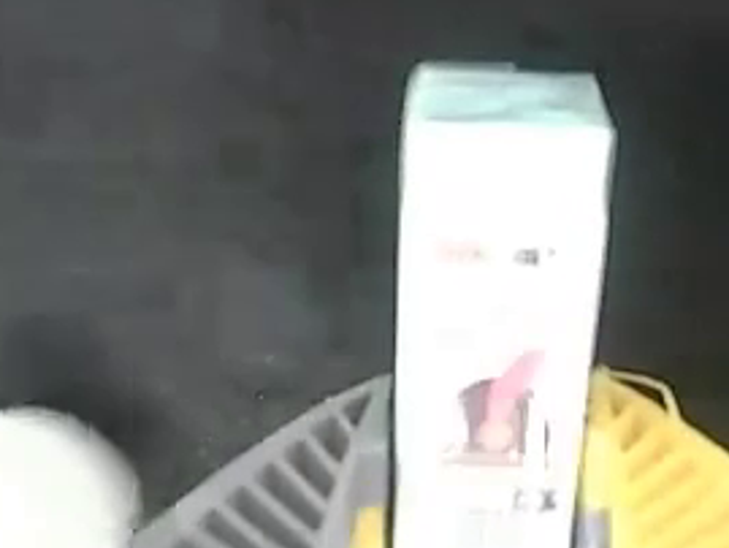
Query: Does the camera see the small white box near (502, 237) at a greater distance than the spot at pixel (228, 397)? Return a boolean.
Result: false
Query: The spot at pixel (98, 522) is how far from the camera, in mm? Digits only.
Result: 148
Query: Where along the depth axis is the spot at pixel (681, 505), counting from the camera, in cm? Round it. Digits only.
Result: 11
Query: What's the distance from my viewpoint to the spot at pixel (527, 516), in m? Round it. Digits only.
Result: 0.12
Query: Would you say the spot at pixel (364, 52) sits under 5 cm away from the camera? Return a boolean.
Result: false
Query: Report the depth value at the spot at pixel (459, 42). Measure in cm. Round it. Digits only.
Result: 12
